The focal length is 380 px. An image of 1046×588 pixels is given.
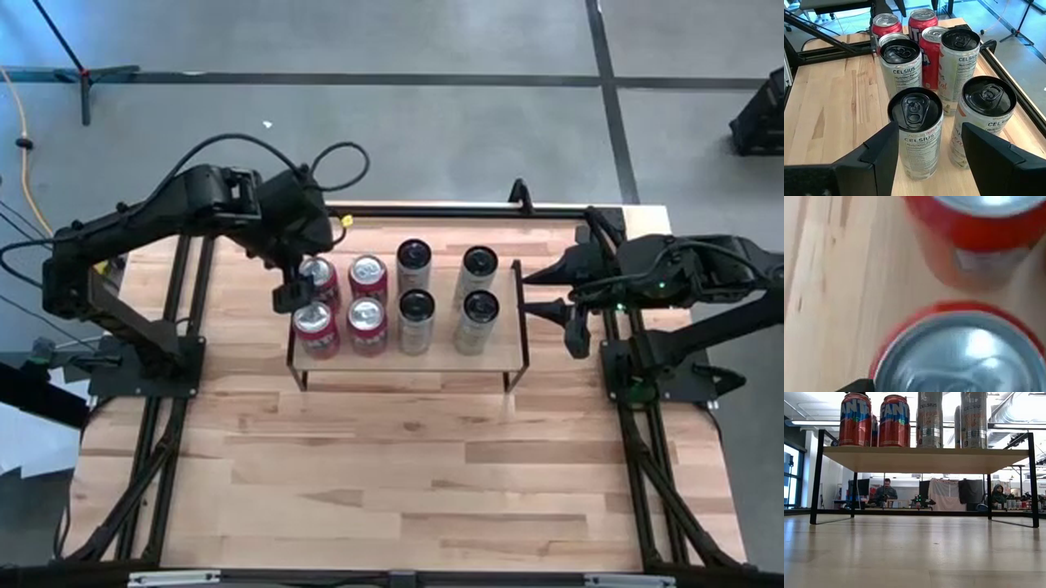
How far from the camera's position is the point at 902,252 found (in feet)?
1.30

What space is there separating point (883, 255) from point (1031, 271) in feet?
0.49

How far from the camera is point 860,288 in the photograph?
39.5 cm

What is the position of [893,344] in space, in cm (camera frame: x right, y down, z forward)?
(-0.6, 1.5, 11.5)

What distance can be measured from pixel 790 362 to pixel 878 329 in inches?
3.72

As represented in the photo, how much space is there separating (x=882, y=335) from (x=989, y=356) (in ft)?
0.92

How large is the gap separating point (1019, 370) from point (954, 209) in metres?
0.05

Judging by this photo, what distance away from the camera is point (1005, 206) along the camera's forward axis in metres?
0.12

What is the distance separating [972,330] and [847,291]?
0.973 ft

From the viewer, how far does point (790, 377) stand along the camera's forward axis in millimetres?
389

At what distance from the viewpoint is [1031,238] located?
0.13 meters

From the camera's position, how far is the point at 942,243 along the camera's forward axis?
145 mm

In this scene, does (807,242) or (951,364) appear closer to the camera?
(951,364)

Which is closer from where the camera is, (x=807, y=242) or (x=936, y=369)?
(x=936, y=369)

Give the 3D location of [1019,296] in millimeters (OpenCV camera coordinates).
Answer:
(105, 2, 375)

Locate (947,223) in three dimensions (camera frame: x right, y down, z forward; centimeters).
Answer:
(1.1, -2.3, 12.7)

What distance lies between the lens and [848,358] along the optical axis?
0.39 m

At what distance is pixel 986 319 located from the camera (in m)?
0.11

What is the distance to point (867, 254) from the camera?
39.9cm

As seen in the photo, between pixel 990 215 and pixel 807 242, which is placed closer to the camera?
pixel 990 215
